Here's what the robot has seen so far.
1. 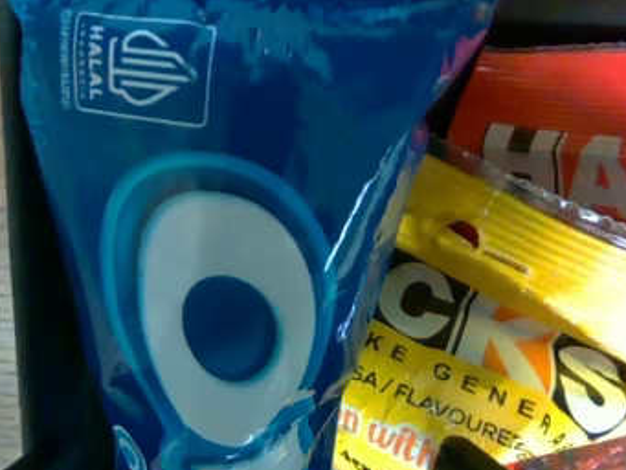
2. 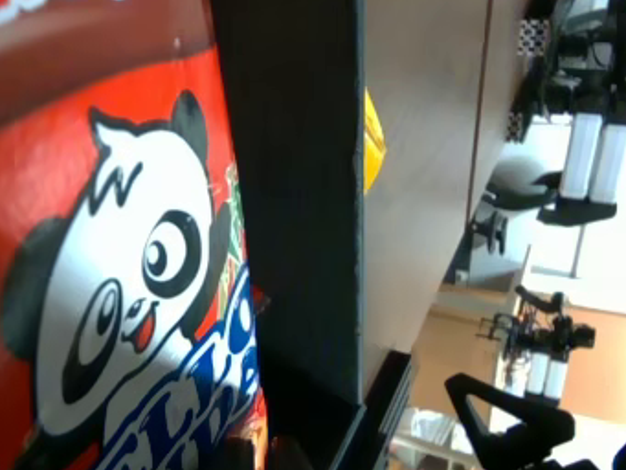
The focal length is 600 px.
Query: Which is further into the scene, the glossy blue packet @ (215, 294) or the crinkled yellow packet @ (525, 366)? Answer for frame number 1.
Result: the crinkled yellow packet
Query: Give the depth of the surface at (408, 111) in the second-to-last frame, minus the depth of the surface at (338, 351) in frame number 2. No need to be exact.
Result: -5 inches
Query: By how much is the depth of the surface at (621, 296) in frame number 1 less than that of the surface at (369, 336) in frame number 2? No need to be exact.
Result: 16 inches
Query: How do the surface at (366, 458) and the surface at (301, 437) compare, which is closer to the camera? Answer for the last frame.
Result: the surface at (301, 437)
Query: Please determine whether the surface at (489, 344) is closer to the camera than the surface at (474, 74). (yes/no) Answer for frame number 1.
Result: yes
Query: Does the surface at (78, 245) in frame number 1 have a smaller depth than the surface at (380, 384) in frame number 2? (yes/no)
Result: yes
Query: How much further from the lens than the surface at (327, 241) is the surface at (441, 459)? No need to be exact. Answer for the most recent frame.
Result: 131 inches
